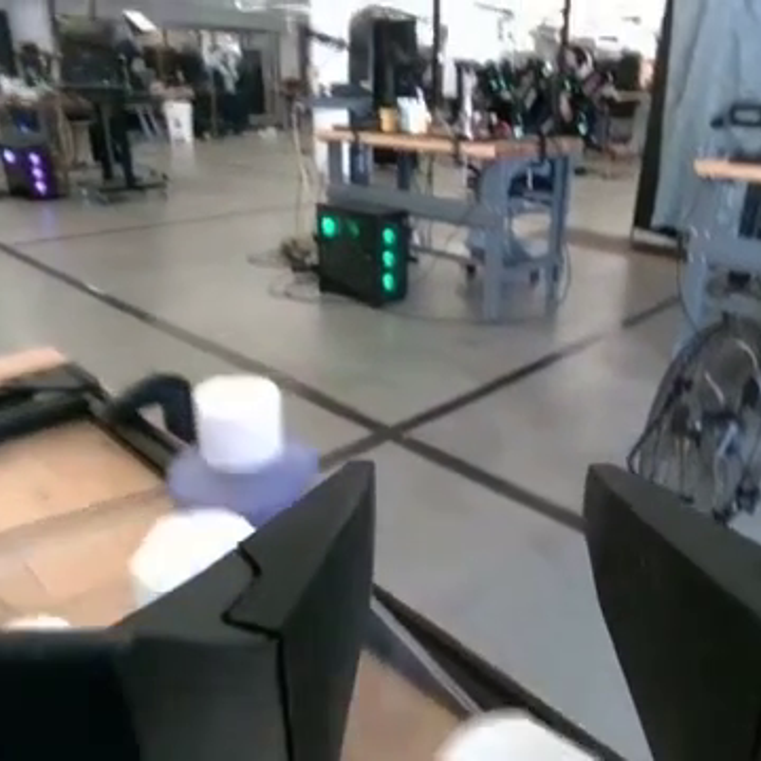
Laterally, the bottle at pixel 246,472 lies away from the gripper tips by 6.7cm left.
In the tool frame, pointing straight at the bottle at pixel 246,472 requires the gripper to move down.
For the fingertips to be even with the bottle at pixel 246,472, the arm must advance 9.8cm.
